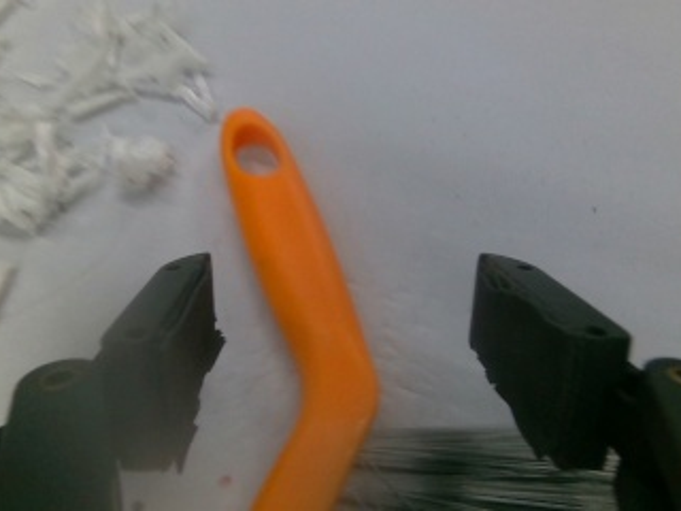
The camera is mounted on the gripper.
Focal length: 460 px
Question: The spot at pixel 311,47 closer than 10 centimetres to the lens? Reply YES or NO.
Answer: NO

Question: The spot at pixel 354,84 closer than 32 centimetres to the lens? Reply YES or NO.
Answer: YES

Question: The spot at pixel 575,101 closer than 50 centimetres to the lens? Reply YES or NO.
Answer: YES

